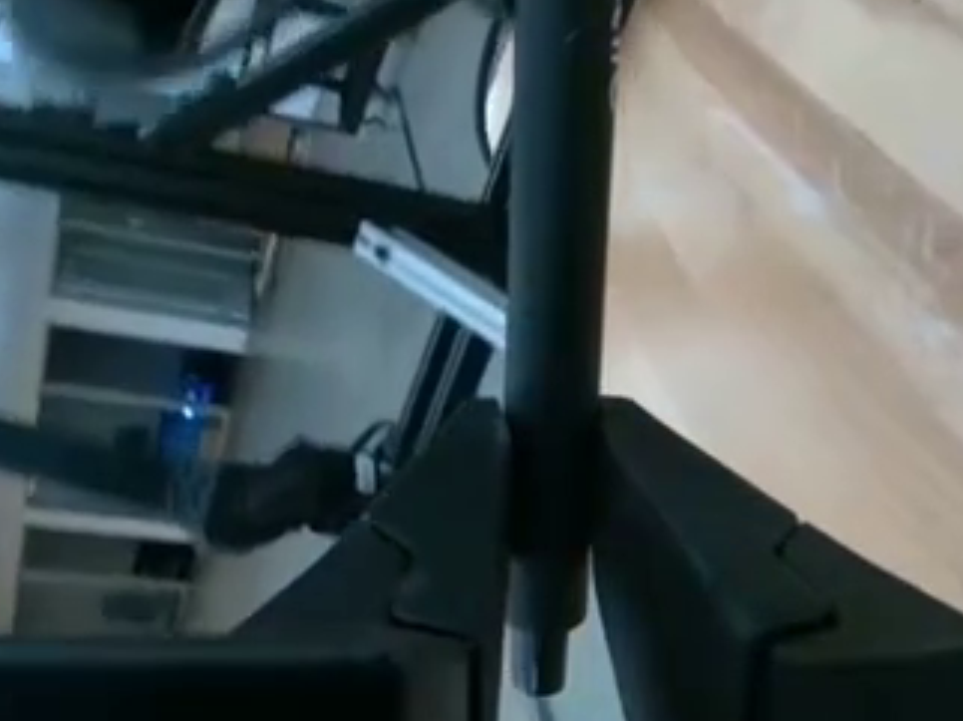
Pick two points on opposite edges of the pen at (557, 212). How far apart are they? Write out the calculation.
Physical span ≈ 1.0 cm
Edge pixels: (510, 210), (608, 215)
Apparent span = √((608 − 510)² + (215 − 210)²) = 98 px
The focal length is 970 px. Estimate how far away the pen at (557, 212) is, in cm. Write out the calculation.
Depth = focal length × physical span ÷ apparent span = 970 × 1.0 ÷ 98 = 9.9 cm
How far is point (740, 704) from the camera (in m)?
0.061
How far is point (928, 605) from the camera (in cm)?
6.1
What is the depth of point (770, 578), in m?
0.065
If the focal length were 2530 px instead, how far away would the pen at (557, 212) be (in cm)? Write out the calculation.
Depth = focal length × physical span ÷ apparent span = 2530 × 1.0 ÷ 98 = 25.8 cm
